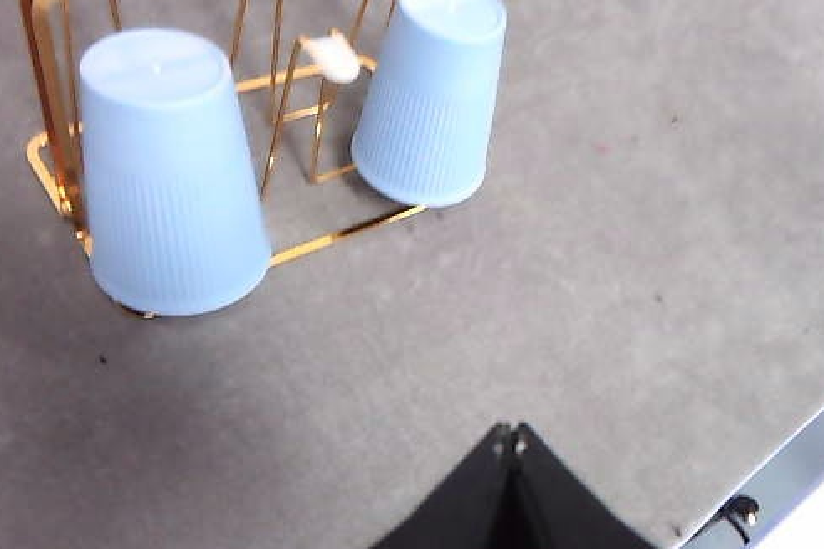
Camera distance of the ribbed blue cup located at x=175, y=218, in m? 0.33 m
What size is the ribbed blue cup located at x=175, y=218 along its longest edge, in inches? 5 in
